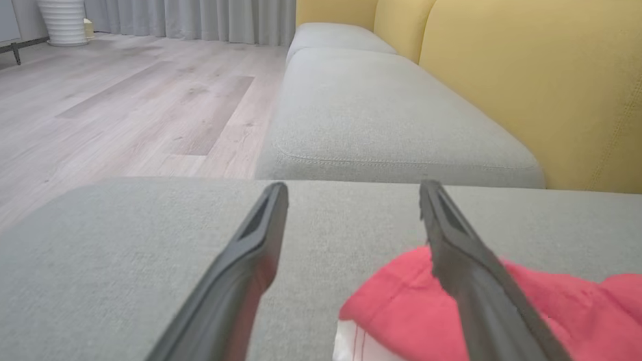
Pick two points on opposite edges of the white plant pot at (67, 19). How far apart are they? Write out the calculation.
Physical span ≈ 29.8 cm
Edges: (44, 22), (84, 17)
Span in pixels = √((84 - 44)² + (22 - 17)²) = 40 px
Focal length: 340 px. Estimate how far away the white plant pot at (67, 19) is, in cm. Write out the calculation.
Depth = focal length · physical span / span in pixels = 340 · 29.8 / 40 = 253.3 cm
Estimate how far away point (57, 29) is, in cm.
259.3
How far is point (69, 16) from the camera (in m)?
2.592
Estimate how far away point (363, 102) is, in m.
0.784
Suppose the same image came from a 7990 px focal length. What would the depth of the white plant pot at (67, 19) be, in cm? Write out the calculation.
Depth = focal length · physical span / span in pixels = 7990 · 29.8 / 40 = 5952.6 cm
